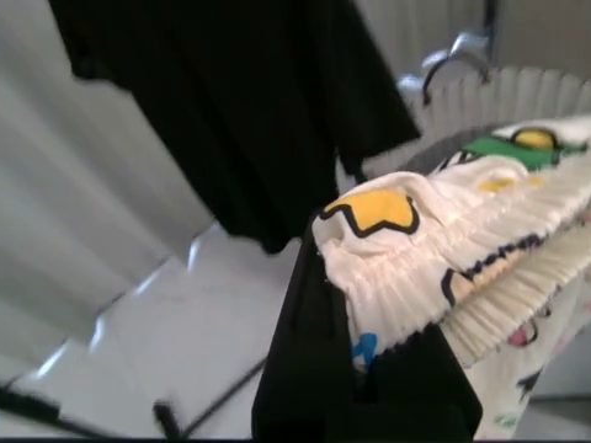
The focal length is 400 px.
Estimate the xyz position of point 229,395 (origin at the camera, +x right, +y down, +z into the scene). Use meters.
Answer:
(-0.177, 0.472, 1.084)

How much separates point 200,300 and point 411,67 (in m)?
1.278

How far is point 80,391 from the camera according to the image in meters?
1.252

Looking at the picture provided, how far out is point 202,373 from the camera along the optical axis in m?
1.154

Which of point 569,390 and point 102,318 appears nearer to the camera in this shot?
point 569,390

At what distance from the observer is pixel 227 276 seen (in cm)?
135.5

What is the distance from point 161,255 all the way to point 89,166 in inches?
16.85

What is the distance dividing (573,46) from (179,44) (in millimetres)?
1395

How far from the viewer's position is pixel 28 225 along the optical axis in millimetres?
1148

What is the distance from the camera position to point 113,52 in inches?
22.70

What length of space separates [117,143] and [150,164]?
0.405 feet

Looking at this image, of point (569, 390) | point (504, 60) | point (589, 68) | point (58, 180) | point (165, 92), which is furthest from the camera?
point (504, 60)

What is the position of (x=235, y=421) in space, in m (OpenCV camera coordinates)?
(-0.153, 0.518, 1.035)

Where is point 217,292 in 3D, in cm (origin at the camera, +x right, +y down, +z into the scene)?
(-25.5, 23.4, 132.6)

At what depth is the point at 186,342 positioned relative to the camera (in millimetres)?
1240

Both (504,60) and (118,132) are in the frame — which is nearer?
(118,132)

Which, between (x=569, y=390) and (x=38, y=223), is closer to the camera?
(x=569, y=390)

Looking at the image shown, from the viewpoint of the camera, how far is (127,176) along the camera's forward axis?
1.238m

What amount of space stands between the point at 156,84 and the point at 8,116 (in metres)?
0.636

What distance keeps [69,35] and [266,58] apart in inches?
12.57

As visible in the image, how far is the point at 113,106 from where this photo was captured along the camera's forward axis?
1.116m

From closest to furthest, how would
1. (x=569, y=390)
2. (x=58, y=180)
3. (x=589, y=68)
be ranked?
(x=569, y=390) < (x=58, y=180) < (x=589, y=68)

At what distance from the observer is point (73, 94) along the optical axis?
3.427ft
